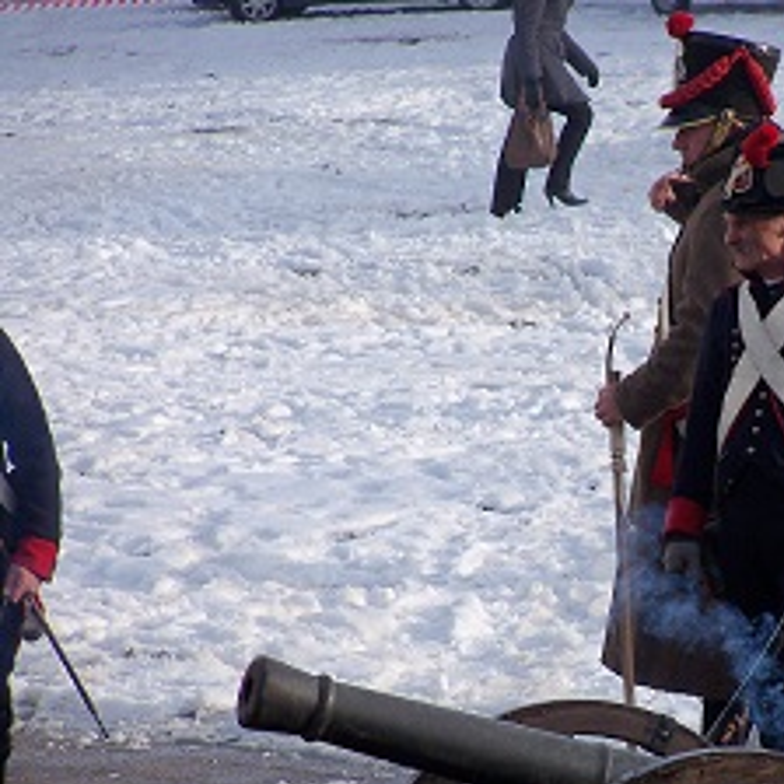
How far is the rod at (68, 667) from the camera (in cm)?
1850.0
